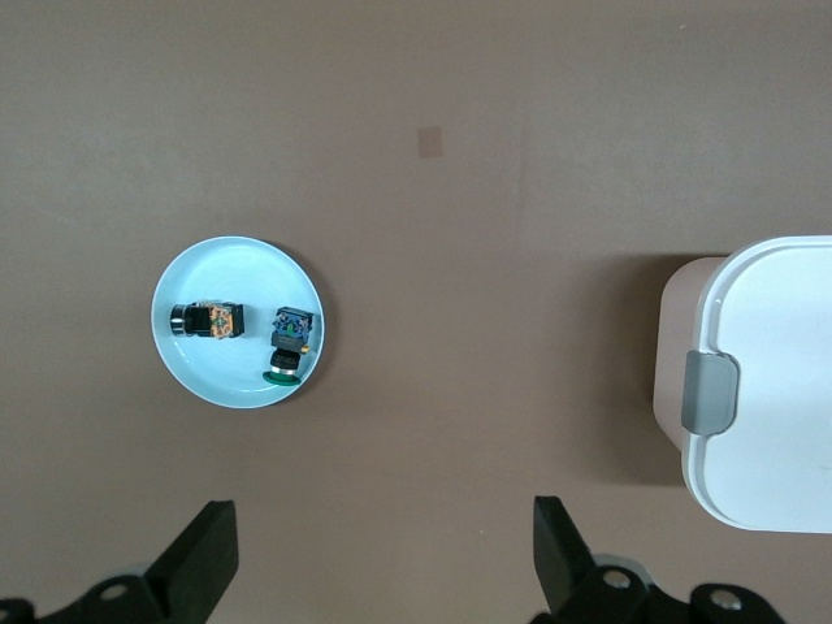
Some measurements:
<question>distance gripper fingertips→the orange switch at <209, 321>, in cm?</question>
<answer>roughly 41.1 cm</answer>
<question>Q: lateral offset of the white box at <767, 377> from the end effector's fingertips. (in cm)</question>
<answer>right by 27.4 cm</answer>
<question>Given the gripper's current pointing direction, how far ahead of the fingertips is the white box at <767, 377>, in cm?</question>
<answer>roughly 21.6 cm</answer>
